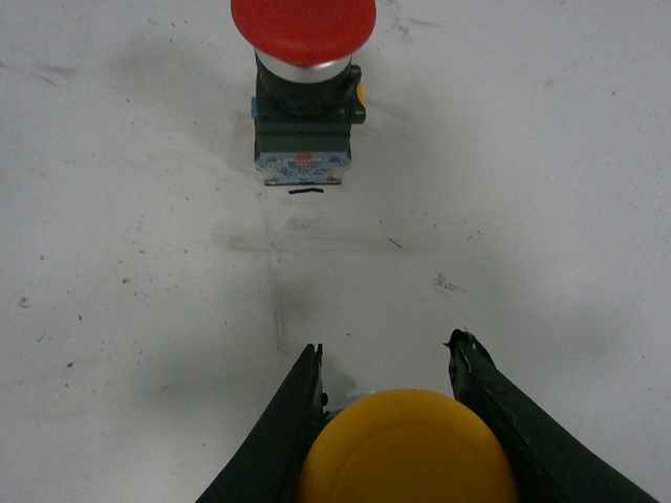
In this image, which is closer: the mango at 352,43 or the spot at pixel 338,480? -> not visible
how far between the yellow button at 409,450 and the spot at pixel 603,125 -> about 20.3 centimeters
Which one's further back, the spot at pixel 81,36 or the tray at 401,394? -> not found
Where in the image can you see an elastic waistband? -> no elastic waistband in view
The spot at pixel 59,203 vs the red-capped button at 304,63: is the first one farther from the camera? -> yep
